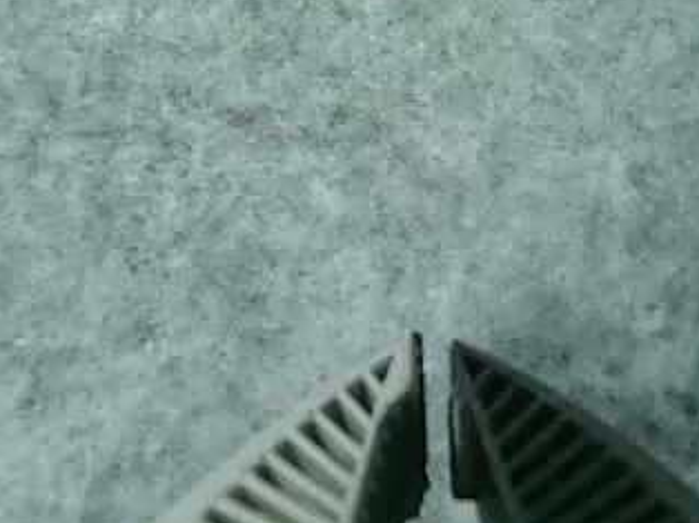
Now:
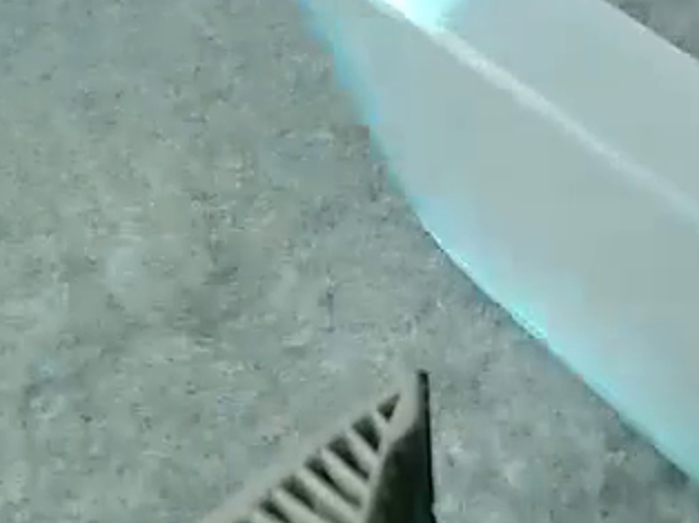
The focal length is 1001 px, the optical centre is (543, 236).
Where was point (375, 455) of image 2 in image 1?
on the gripper
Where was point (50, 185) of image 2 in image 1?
out of view
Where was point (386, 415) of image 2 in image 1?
on the gripper
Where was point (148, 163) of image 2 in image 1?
out of view
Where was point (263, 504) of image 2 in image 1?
on the gripper
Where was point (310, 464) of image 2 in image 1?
on the gripper
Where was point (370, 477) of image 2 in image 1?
on the gripper
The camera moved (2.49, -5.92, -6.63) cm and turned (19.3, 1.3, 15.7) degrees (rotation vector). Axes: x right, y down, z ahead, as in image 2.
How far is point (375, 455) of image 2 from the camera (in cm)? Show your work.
Same point in image 1: it moves with the camera, so can't triangulate
Depth by eye ≈ 11.0 cm
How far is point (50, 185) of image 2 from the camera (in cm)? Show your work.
Same point in image 1: out of view, so can't triangulate
Depth by eye ≈ 29.2 cm
